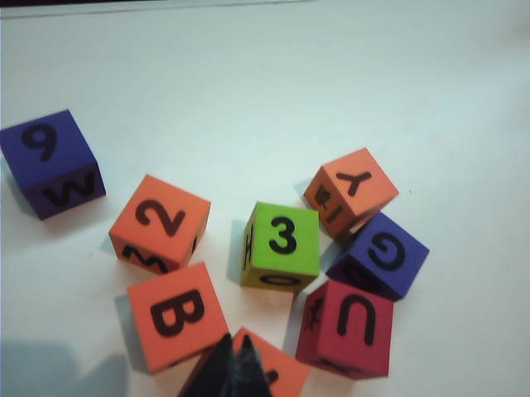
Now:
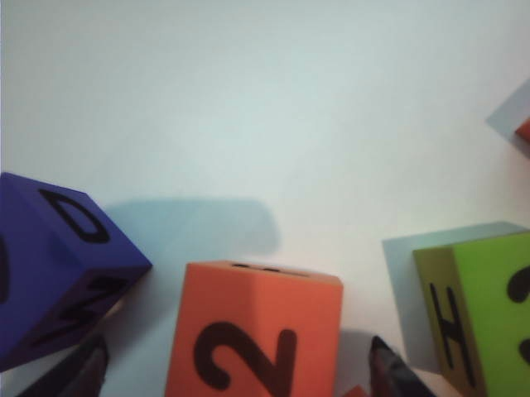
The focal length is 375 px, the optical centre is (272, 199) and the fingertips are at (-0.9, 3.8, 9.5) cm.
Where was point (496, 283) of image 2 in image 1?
[268, 218]
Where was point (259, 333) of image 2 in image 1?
[169, 207]
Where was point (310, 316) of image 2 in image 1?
[193, 209]
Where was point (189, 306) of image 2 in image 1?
[139, 191]
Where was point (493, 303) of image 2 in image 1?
[265, 224]
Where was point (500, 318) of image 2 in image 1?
[266, 230]
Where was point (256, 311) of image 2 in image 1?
[170, 200]
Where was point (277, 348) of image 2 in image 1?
[175, 216]
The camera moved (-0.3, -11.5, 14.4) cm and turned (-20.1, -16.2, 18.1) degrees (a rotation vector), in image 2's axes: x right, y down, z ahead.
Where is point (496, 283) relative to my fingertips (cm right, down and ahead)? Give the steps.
In image 1: (268, 218)
Lens distortion: small
Corrected for the turn = (268, 218) rotated by (20.1, 16.2, -18.1) degrees = (363, 65)
Disparity in y = 65 - 283 = -218 px
Pixels from centre = 65 - 199 = -134 px
Depth = (focal length * move down - pixels from centre * move ahead) / disparity = (375 * (-11.5) - (-134) * 14.4) / (-218) = (-4312.5 - (-1929.6)) / (-218) = -2382.9 / (-218) = 10.9 cm
Right of the camera = (x - centre x) * depth / focal length = (496 - 272) * 10.9 / 375 = 6.5 cm
Down from the camera = (y - centre y) * depth / focal length = (283 - 199) * 10.9 / 375 = 2.4 cm
From the fingertips = (right, down, depth) - fingertips = (6.5, 2.4, 10.9) - (-0.9, 3.8, 9.5) = (7.4, -1.4, 1.4) cm
Between the fingers? no
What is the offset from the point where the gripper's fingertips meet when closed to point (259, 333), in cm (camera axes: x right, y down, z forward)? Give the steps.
In image 1: (169, 207)
Lens distortion: small
Corrected for the turn = (169, 207) rotated by (20.1, 16.2, -18.1) degrees = (261, 90)
Disparity in y = 90 - 333 = -243 px
Pixels from centre = 90 - 199 = -109 px
Depth = (focal length * move down - pixels from centre * move ahead) / disparity = (375 * (-11.5) - (-109) * 14.4) / (-243) = (-4312.5 - (-1569.6)) / (-243) = -2742.9 / (-243) = 11.3 cm
Right of the camera = (x - centre x) * depth / focal length = (259 - 272) * 11.3 / 375 = -0.4 cm
Down from the camera = (y - centre y) * depth / focal length = (333 - 199) * 11.3 / 375 = 4.0 cm
From the fingertips = (right, down, depth) - fingertips = (-0.4, 4.0, 11.3) - (-0.9, 3.8, 9.5) = (0.5, 0.2, 1.8) cm
Between the fingers? maybe
